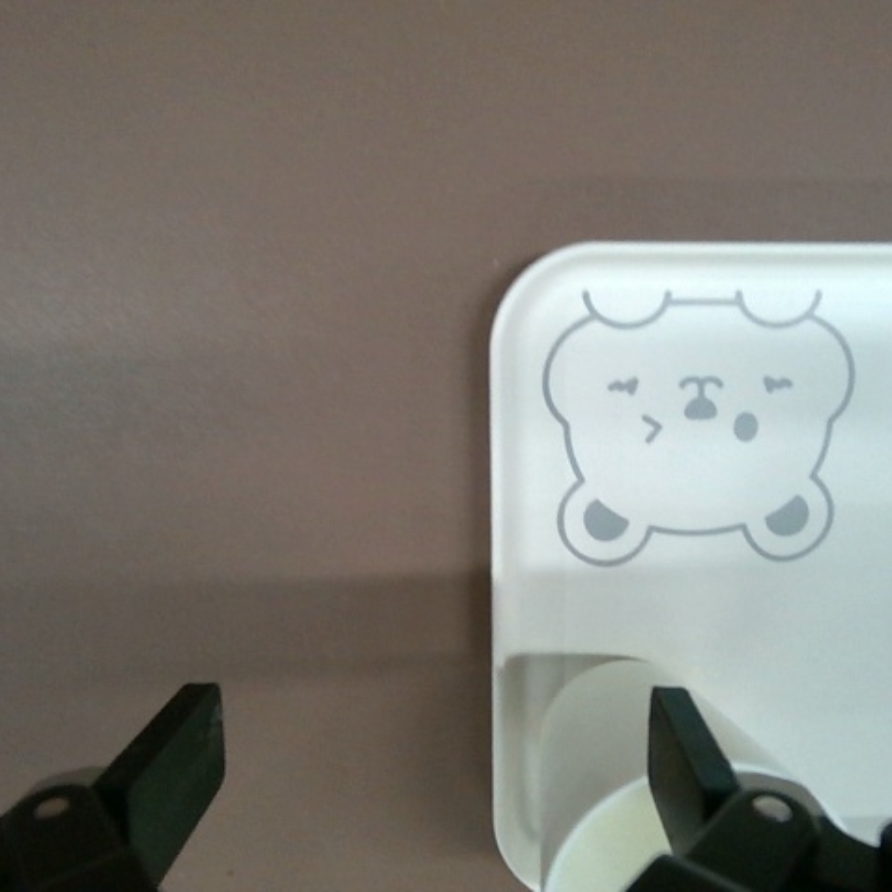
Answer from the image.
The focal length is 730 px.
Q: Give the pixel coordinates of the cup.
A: [618, 773]
